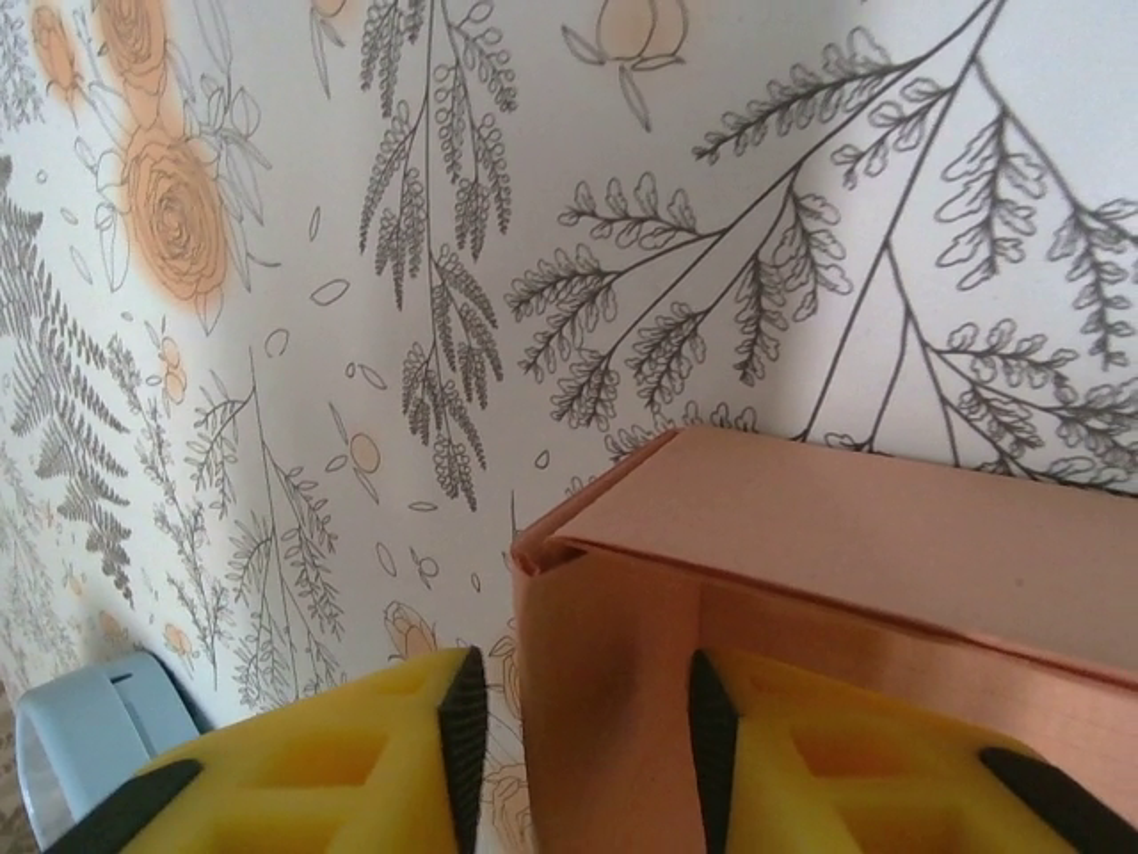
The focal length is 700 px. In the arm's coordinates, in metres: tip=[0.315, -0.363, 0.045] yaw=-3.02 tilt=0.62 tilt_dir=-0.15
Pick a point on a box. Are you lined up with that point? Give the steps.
Box: pixel (854, 536)
Where the gripper would land if lowered vertically: (588, 681)
Offset right in the picture: about 0.032 m
Offset up in the picture: about 0.029 m
Picture right, in the arm's axes = (cos(yaw), sin(yaw)) = (cos(-3.02), sin(-3.02)) = (-0.993, -0.121)
Picture up, in the arm's axes = (-sin(yaw), cos(yaw)) = (0.121, -0.993)
Move = offset right * picture right + offset up * picture up = 0.032 * (-0.993, -0.121) + 0.029 * (0.121, -0.993) = (-0.028, -0.033) m
Goal = tip + move = (0.315, -0.363) + (-0.028, -0.033) = (0.287, -0.396) m
Distance to move = sqrt((-0.028)^2 + (-0.033)^2) = 0.043 m
Lined up (within 0.02 m)? 0.043 >= 0.02, so no
